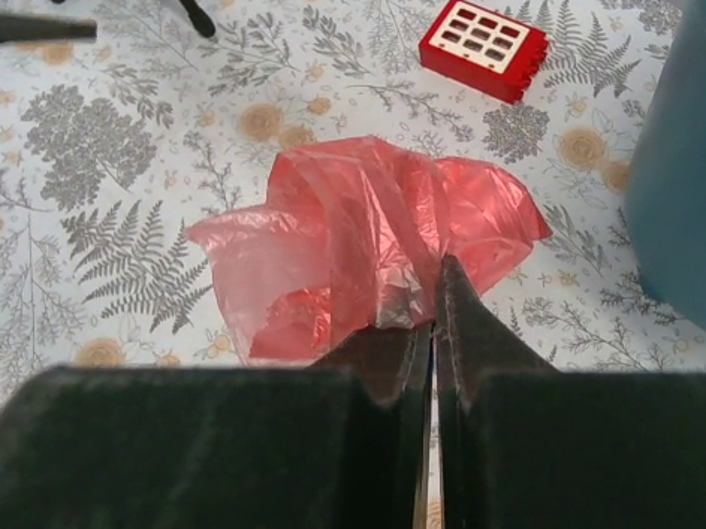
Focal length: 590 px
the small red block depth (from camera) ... 517 mm.
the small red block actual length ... 102 mm.
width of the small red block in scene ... 69 mm.
